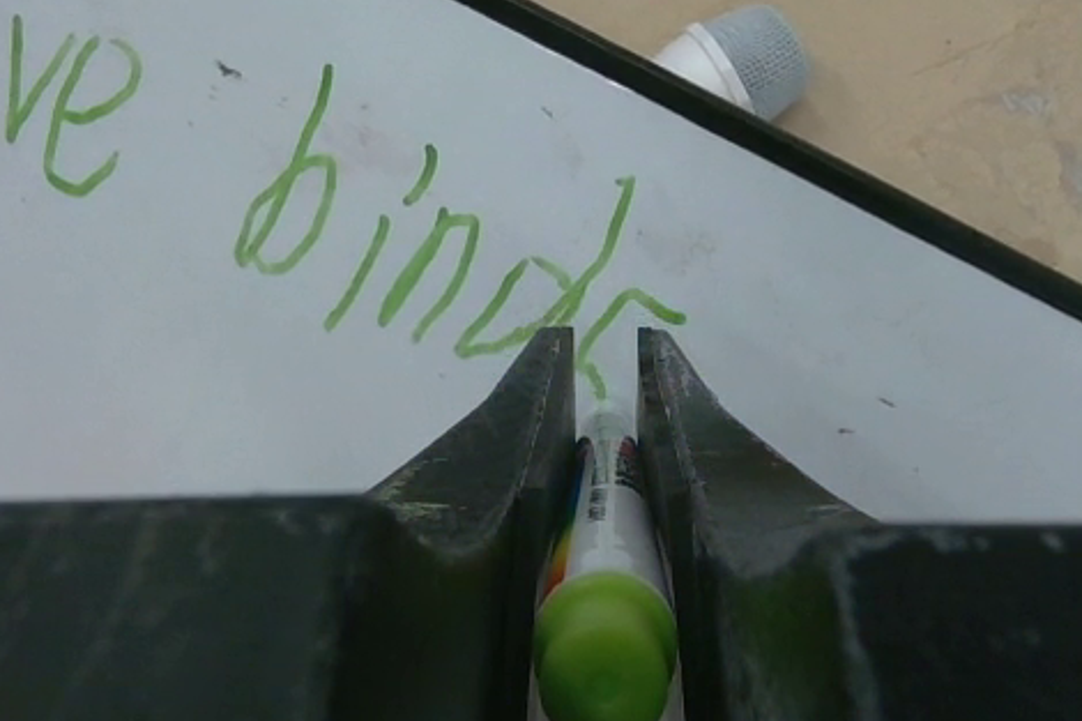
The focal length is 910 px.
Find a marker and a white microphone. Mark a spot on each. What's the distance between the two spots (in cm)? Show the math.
Marker: at (606, 623), depth ≈ 7.5 cm
White microphone: at (740, 54), depth ≈ 32.7 cm
Difference in the image plane ≈ 10.9 cm
Depth difference = 32.7 - 7.5 = 25.2 cm
Total distance = sqrt(difference in the image plane^2 + depth difference^2) = sqrt(10.9^2 + 25.2^2) = 27.5 cm
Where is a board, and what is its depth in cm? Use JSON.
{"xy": [233, 180], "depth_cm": 20.0}
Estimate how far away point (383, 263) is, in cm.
19.9
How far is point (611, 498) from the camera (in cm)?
10.1
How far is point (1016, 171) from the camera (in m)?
0.352
